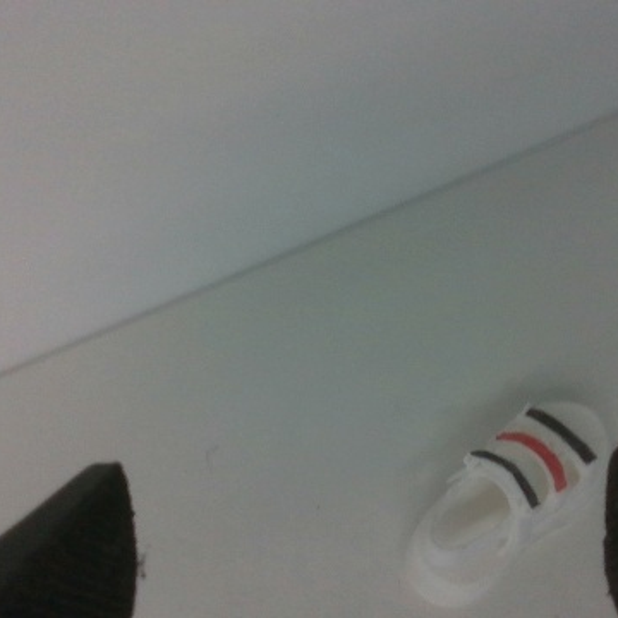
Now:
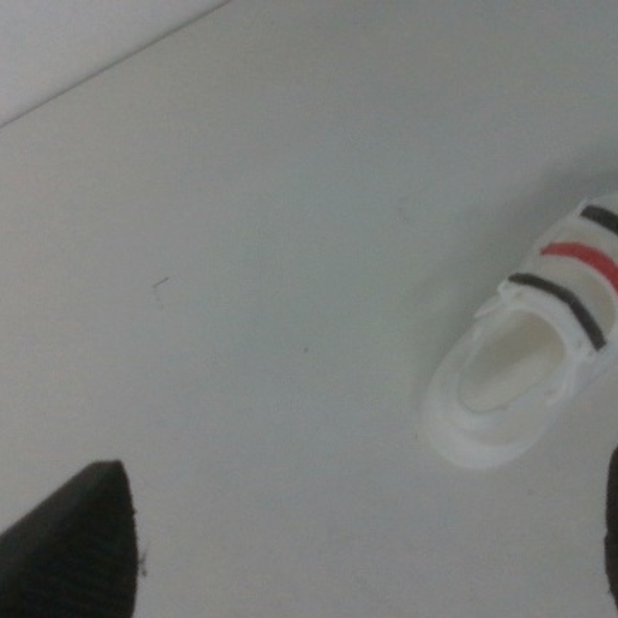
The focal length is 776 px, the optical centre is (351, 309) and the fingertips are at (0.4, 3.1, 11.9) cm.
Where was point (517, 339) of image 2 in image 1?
[478, 504]
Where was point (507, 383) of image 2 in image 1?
[470, 534]
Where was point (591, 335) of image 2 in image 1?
[528, 496]
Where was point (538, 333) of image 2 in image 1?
[493, 499]
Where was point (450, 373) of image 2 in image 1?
[428, 526]
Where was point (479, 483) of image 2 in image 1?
out of view
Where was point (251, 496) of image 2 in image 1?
out of view
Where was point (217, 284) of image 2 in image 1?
[255, 453]
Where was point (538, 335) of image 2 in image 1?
[493, 501]
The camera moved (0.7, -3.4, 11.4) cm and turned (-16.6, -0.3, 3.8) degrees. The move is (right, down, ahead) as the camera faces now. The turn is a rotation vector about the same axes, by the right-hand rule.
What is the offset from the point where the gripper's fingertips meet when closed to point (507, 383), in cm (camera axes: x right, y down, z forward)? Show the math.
In image 1: (470, 534)
Lens distortion: small
Corrected for the turn = (470, 534) rotated by (16.6, 0.3, -3.8) degrees = (476, 295)
Shift in y = 295 - 383 = -88 px
Pixels from centre = 295 - 309 = -14 px
Depth = (focal length × move down - pixels from centre × move ahead) / shift = (776 × (-3.4) - (-14) × 11.4) / (-88) = (-2638.4 - (-159.6)) / (-88) = -2478.8 / (-88) = 28.2 cm
Right of the camera = (x - centre x) × depth / focal length = (507 - 351) × 28.2 / 776 = 5.7 cm
Down from the camera = (y - centre y) × depth / focal length = (383 - 309) × 28.2 / 776 = 2.7 cm
From the fingertips = (right, down, depth) - fingertips = (5.7, 2.7, 28.2) - (0.4, 3.1, 11.9) = (5.3, -0.4, 16.3) cm
Between the fingers? no
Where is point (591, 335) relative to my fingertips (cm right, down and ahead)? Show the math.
In image 1: (528, 496)
Lens distortion: small
Corrected for the turn = (528, 496) rotated by (16.6, 0.3, -3.8) degrees = (532, 256)
Shift in y = 256 - 335 = -79 px
Pixels from centre = 256 - 309 = -53 px
Depth = (focal length × move down - pixels from centre × move ahead) / shift = (776 × (-3.4) - (-53) × 11.4) / (-79) = (-2638.4 - (-604.2)) / (-79) = -2034.2 / (-79) = 25.7 cm
Right of the camera = (x - centre x) × depth / focal length = (591 - 351) × 25.7 / 776 = 7.9 cm
Down from the camera = (y - centre y) × depth / focal length = (335 - 309) × 25.7 / 776 = 0.9 cm
From the fingertips = (right, down, depth) - fingertips = (7.9, 0.9, 25.7) - (0.4, 3.1, 11.9) = (7.5, -2.2, 13.8) cm
Between the fingers? no
